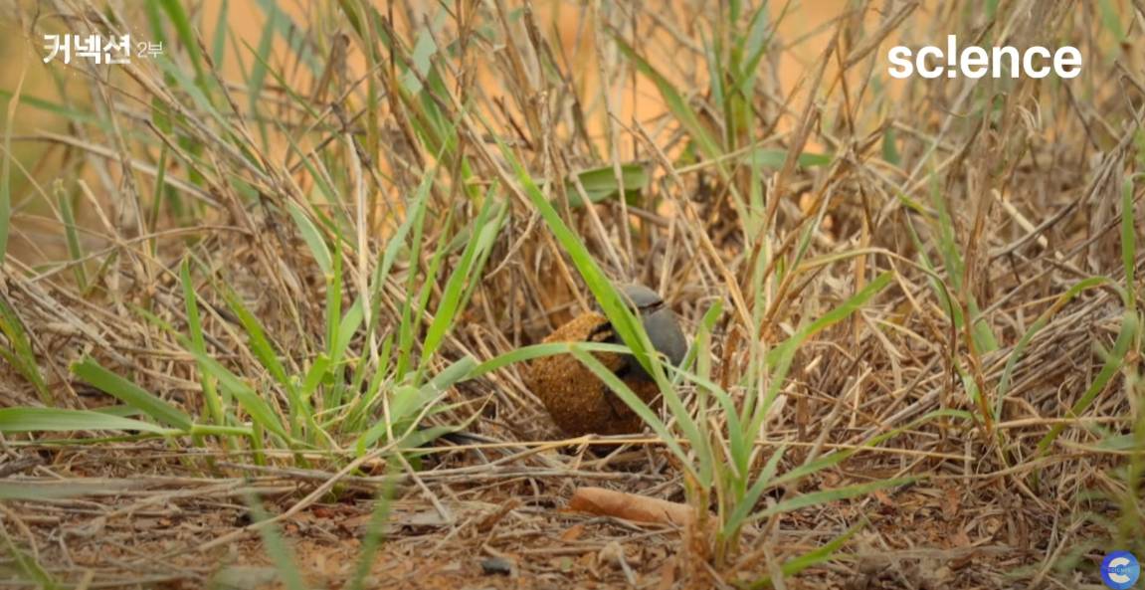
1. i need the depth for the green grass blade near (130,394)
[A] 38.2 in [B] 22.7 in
B
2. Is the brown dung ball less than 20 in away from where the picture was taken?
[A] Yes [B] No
B
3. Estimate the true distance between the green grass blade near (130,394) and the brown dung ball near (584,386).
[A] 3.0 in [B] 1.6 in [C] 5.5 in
C
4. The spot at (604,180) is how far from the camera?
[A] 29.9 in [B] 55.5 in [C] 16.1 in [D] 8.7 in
A
